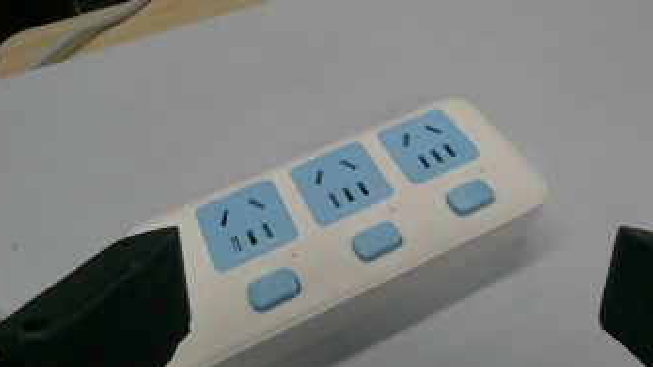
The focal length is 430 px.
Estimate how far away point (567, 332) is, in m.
0.167
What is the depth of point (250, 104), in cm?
24.9
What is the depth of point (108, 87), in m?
0.267
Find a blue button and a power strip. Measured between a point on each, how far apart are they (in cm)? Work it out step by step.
Blue button: at (271, 289), depth ≈ 15.1 cm
Power strip: at (324, 240), depth ≈ 16.2 cm
Offset across the image ≈ 2.5 cm
Depth offset = 16.2 - 15.1 = 1.1 cm
Distance = √(offset across the image² + depth offset²) = √(2.5² + 1.1²) = 2.7 cm
